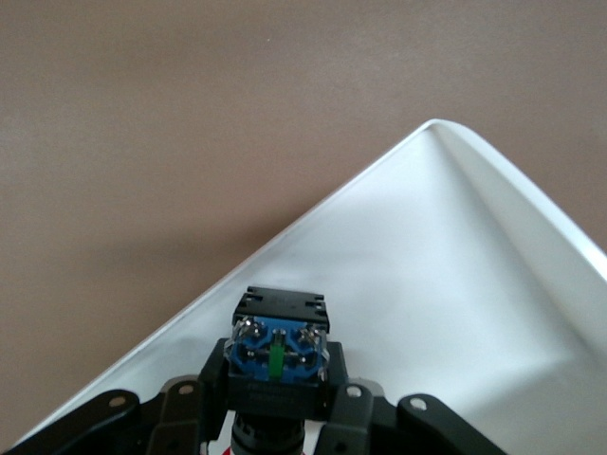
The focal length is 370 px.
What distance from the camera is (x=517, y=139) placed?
0.940 ft

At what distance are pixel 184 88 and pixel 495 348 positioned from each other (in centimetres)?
27.0

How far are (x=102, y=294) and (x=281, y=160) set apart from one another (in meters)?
0.20

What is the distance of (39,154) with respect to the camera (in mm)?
295

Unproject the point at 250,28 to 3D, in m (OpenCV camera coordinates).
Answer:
(-0.041, -0.150, 0.274)

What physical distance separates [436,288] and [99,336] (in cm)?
30.4

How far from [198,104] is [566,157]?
29.4cm

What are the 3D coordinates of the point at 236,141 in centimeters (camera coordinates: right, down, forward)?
(-5.5, -6.9, 29.1)

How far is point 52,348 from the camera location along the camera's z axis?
1.080ft

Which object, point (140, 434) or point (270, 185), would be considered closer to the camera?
point (140, 434)

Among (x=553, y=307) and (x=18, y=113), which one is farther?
(x=18, y=113)

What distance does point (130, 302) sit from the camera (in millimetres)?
320

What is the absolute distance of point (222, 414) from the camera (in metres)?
0.13

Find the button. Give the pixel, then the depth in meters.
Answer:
(278, 355), 0.113 meters

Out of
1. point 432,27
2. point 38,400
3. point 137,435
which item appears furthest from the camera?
point 38,400

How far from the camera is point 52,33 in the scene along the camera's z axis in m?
0.28

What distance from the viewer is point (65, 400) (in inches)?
13.38

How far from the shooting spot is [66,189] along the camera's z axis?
301 mm
